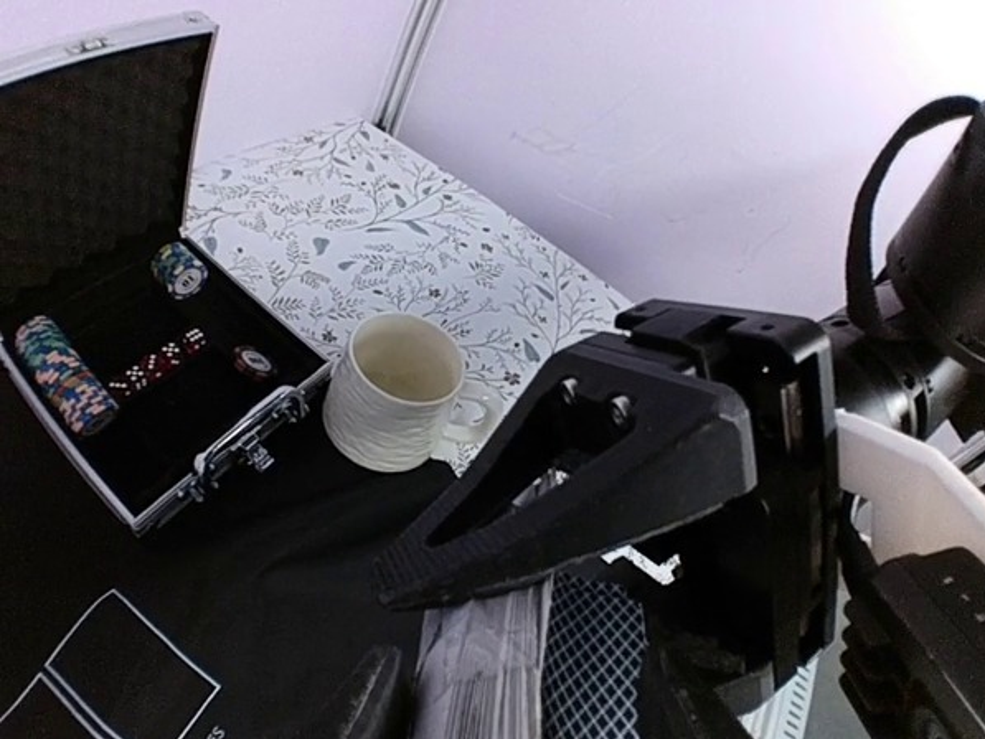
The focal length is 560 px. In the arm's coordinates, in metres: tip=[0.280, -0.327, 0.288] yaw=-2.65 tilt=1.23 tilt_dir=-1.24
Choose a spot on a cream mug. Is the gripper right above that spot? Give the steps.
Cream mug: pixel (398, 421)
Spot straight below the gripper: (524, 672)
Offset right in the picture ~ 0.001 m
Offset up in the picture ~ 0.215 m
Picture right, in the arm's axes = (cos(yaw), sin(yaw)) = (cos(-2.65), sin(-2.65)) = (-0.882, -0.472)
Picture up, in the arm's axes = (-sin(yaw), cos(yaw)) = (0.472, -0.882)
Move = offset right * picture right + offset up * picture up = 0.001 * (-0.882, -0.472) + 0.215 * (0.472, -0.882) = (0.101, -0.190) m
Target = tip + move = (0.280, -0.327) + (0.101, -0.190) = (0.381, -0.517) m
Distance to move = sqrt(0.101**2 + (-0.190)**2) = 0.215 m
Lined up (within 0.02 m)? 0.215 >= 0.02, so no
